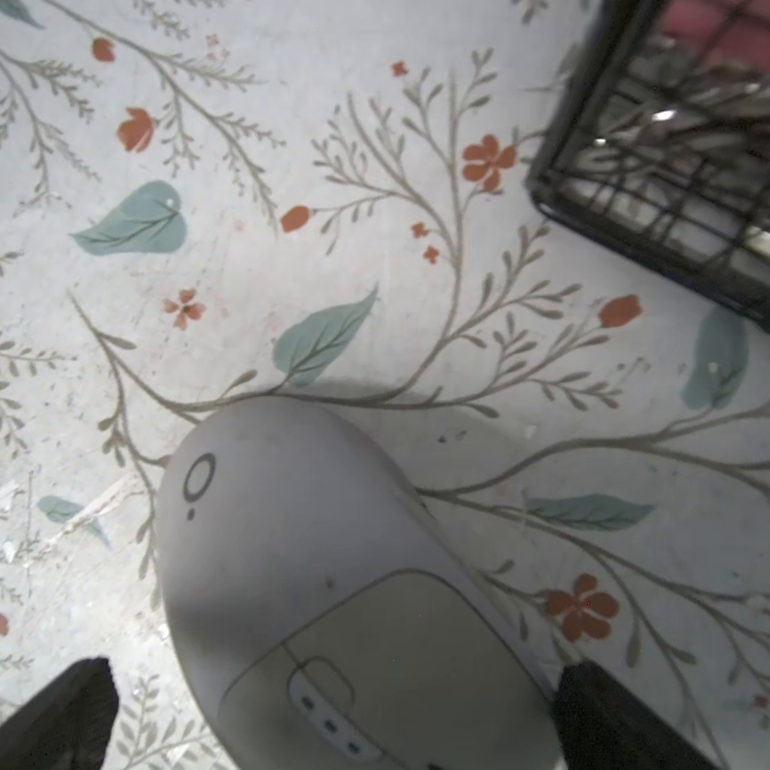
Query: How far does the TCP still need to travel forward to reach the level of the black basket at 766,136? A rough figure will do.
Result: ~4 cm
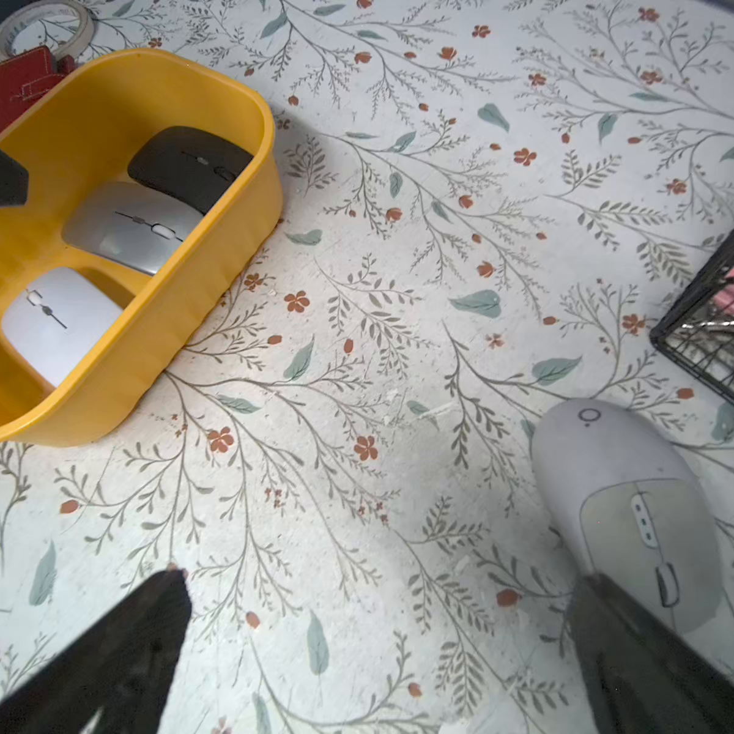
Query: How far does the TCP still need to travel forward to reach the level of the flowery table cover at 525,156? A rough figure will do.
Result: ~28 cm
